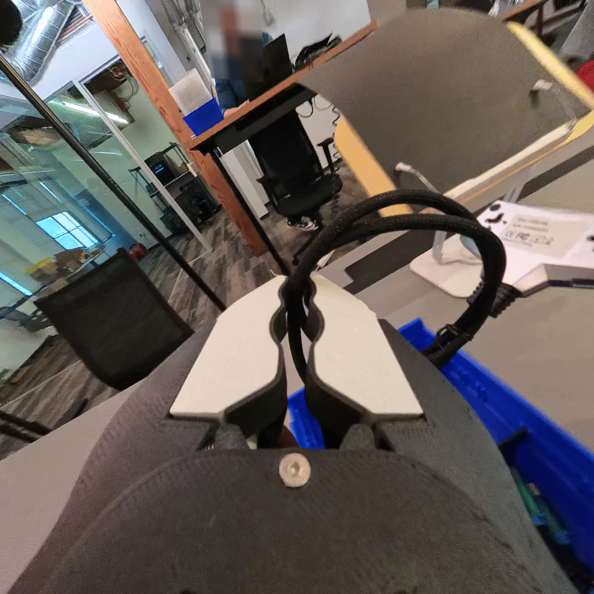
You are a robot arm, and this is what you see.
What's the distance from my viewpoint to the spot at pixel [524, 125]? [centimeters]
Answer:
~37.1 cm
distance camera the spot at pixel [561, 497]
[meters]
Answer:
~0.219 m
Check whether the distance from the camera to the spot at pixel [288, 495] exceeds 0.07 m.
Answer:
no
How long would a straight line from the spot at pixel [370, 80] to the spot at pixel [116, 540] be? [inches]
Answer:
~24.2 in
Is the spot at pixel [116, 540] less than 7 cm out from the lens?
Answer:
yes
